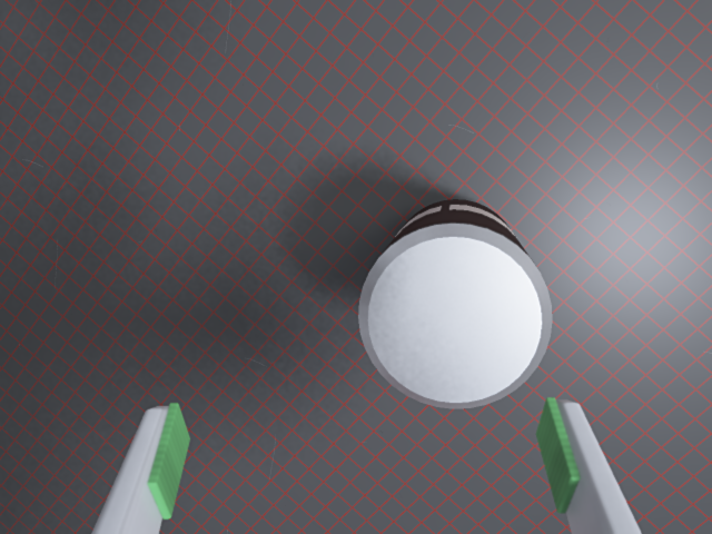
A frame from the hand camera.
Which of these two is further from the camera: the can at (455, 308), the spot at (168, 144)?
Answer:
The spot at (168, 144)
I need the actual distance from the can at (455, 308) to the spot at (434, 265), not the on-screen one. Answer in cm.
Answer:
Approx. 1.6 centimeters
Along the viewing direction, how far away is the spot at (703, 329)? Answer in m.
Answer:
Approx. 0.306 meters
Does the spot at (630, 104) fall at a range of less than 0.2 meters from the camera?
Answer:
No
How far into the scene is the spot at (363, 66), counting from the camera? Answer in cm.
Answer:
Approx. 31.1 centimeters
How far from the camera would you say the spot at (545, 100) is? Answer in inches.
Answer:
Approx. 11.8 inches
